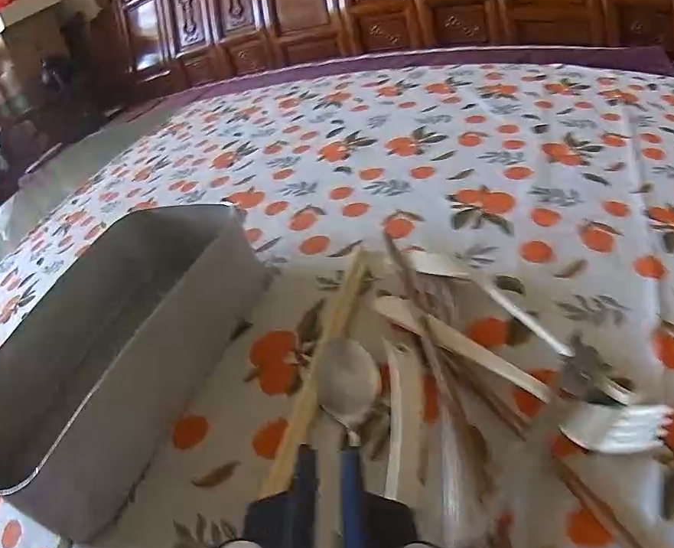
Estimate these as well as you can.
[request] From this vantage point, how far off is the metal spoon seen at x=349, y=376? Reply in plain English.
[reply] Around 0.223 m.
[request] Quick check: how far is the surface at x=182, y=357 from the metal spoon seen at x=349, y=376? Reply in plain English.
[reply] They're about 0.086 m apart.
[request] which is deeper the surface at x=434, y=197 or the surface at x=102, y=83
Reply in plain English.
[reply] The surface at x=102, y=83 is farther.
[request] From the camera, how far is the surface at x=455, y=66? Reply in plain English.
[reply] 0.586 m or so.
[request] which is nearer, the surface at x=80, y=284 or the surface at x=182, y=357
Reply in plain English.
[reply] It looks like the surface at x=182, y=357 is nearer.
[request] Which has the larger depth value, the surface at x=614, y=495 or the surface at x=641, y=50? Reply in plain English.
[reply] The surface at x=641, y=50, by depth.
